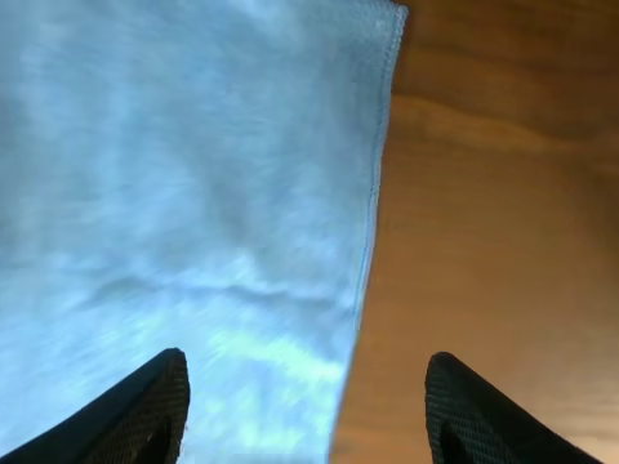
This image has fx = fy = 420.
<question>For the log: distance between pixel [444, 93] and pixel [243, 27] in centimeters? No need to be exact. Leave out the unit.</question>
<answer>11</answer>
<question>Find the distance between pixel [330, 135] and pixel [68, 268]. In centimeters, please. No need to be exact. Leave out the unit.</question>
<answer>15</answer>
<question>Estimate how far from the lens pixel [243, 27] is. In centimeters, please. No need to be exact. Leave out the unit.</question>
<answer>21</answer>
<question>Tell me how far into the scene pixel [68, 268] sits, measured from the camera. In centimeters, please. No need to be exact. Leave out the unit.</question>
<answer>21</answer>
